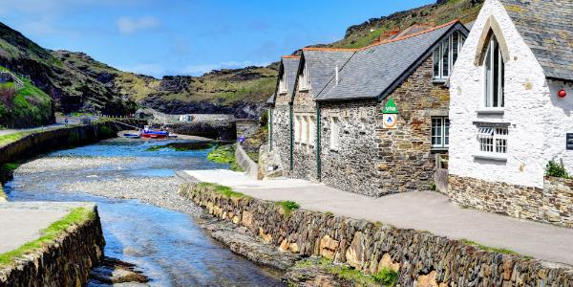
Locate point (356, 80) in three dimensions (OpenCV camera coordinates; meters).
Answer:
(3.07, -2.73, 27.38)

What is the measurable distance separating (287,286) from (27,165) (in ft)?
128

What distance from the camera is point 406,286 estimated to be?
14.7 meters

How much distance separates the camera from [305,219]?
1967cm

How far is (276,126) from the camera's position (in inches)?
1532

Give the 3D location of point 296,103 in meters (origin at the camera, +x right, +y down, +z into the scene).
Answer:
(0.54, -2.15, 34.03)

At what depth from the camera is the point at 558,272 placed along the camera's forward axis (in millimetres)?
10719

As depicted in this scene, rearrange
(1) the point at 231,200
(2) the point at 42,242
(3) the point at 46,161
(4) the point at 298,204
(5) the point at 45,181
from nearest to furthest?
(2) the point at 42,242, (4) the point at 298,204, (1) the point at 231,200, (5) the point at 45,181, (3) the point at 46,161

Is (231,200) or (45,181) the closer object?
(231,200)

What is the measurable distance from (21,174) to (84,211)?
28707 mm

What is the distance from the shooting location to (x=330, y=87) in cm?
2950

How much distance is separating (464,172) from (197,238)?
10.1 meters

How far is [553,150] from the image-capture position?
16.4 m

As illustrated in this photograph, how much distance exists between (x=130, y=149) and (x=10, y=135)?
18.7 m

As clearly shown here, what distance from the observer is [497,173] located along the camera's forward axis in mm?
18234

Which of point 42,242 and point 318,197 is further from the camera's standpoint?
point 318,197

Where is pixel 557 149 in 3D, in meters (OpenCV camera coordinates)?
(7.11, 0.16, 16.45)

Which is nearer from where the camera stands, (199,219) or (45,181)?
(199,219)

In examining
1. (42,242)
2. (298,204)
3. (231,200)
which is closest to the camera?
(42,242)

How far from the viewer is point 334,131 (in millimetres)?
27875

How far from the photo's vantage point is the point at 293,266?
18531 mm

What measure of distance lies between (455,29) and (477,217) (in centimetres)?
952

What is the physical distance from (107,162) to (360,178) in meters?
37.1
